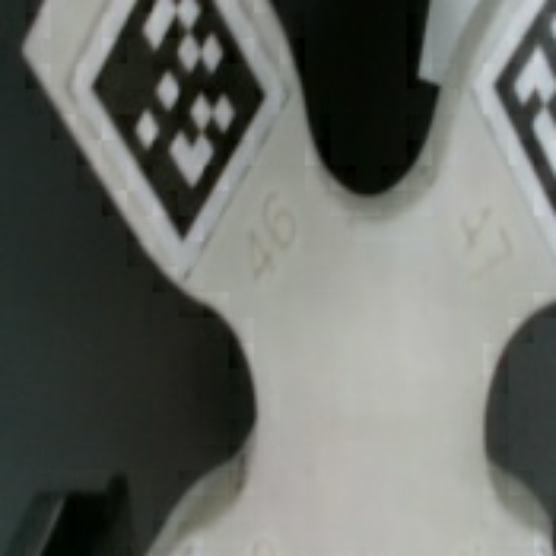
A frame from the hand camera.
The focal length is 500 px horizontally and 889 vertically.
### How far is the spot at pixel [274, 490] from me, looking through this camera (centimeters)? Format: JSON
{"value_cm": 8.9}

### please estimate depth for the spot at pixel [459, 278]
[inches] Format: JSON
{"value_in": 3.2}

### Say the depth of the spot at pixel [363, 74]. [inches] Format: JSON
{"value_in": 4.6}

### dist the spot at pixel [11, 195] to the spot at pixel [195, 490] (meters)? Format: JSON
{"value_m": 0.065}

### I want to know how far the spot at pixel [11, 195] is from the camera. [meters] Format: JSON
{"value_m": 0.127}

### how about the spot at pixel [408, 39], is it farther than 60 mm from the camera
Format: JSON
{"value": true}

